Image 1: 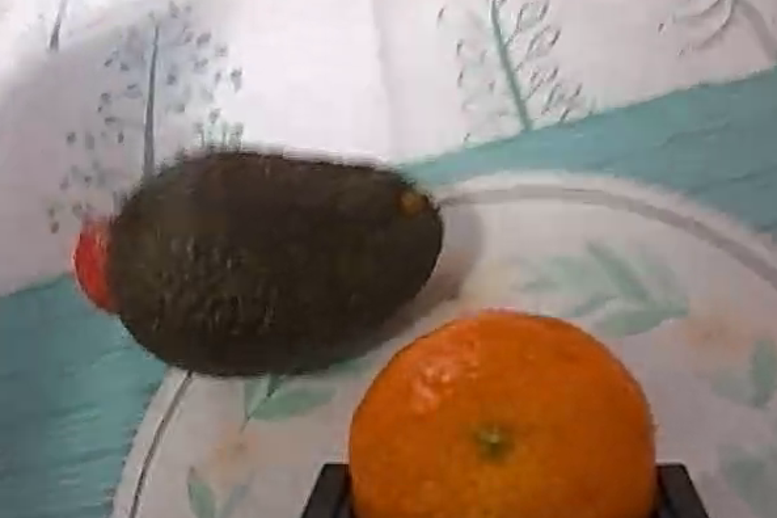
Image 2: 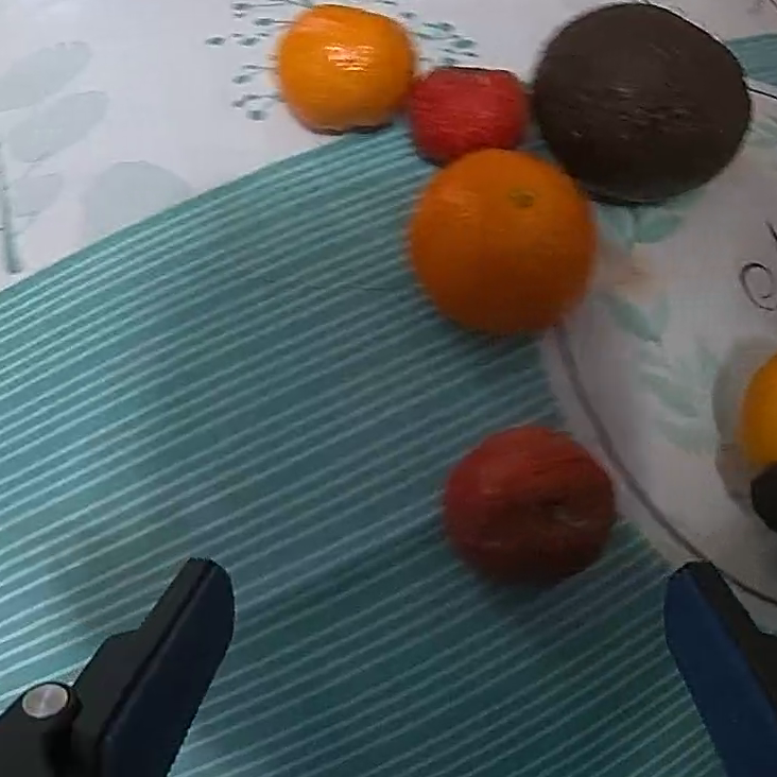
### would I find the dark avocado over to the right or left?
right

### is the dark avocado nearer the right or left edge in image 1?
left

